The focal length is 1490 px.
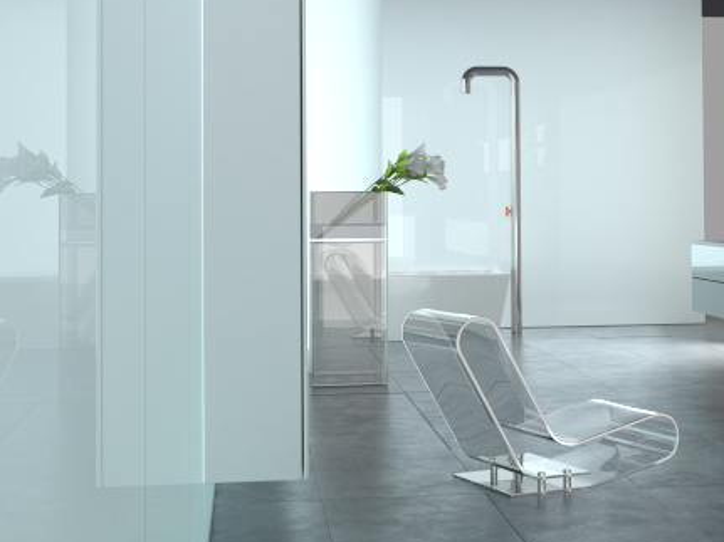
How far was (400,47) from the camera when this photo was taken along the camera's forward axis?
1609 centimetres

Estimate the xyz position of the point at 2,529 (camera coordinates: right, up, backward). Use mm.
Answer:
(-255, -183, -1106)

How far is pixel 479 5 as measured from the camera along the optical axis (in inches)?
635

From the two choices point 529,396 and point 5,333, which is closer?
point 5,333

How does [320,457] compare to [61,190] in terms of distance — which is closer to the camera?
[61,190]

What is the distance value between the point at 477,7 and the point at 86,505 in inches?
586

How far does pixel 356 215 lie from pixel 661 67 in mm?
6142

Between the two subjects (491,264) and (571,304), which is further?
(571,304)

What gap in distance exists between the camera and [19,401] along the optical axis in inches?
46.5

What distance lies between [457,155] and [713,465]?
8647mm

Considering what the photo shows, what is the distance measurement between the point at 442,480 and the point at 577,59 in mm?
9433

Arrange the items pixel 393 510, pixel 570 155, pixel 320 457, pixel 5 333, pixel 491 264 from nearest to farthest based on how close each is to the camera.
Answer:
pixel 5 333
pixel 393 510
pixel 320 457
pixel 491 264
pixel 570 155

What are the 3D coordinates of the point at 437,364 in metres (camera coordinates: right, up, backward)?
(0.38, -0.46, -7.37)

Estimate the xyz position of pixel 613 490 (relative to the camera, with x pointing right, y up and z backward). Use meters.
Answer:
(1.23, -1.07, -7.30)

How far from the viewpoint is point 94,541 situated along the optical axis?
69.2 inches

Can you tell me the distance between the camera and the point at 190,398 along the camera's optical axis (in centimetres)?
457

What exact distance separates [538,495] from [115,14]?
5.54 m

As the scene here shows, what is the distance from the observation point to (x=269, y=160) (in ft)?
18.9

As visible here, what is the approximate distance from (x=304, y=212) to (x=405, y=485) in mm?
2230

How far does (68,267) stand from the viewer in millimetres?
1488

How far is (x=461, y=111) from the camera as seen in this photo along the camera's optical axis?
16.2 meters

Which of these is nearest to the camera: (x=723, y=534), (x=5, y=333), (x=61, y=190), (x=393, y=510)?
(x=5, y=333)

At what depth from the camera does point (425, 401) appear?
34.8 ft
